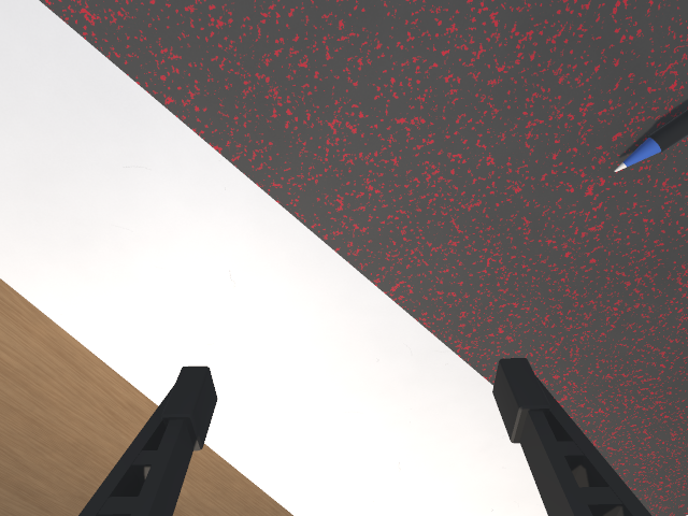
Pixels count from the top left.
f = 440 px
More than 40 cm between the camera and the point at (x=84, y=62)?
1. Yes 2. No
2
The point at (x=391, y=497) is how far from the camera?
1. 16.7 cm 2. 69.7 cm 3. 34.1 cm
3
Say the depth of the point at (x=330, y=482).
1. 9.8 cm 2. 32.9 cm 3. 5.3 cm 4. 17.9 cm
2
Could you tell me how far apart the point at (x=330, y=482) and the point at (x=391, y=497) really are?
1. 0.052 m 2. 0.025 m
1
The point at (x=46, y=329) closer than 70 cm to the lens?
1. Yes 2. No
2
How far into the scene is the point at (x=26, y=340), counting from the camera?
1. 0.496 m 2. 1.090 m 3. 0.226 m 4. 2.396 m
2
